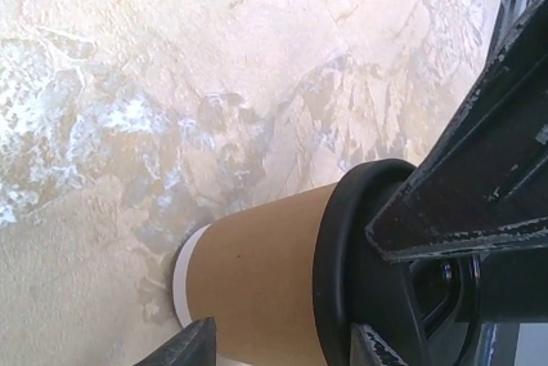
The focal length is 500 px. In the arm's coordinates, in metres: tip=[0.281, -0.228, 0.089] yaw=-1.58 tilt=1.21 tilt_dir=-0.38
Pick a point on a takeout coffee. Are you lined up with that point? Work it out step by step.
Takeout coffee: pixel (268, 280)
Spot straight below the gripper: (145, 341)
Offset right in the picture ≈ 0.004 m
Offset up in the picture ≈ 0.018 m
Picture right, in the arm's axes = (cos(yaw), sin(yaw)) = (cos(-1.58), sin(-1.58)) = (-0.009, -1.000)
Picture up, in the arm's axes = (-sin(yaw), cos(yaw)) = (1.000, -0.009)
Move = offset right × picture right + offset up × picture up = 0.004 × (-0.009, -1.000) + 0.018 × (1.000, -0.009) = (0.018, -0.004) m
Target = tip + move = (0.281, -0.228) + (0.018, -0.004) = (0.299, -0.232) m
Distance to move = √(0.018² + (-0.004)²) = 0.018 m
Lined up (within 0.02 m)? 0.018 < 0.02, so yes
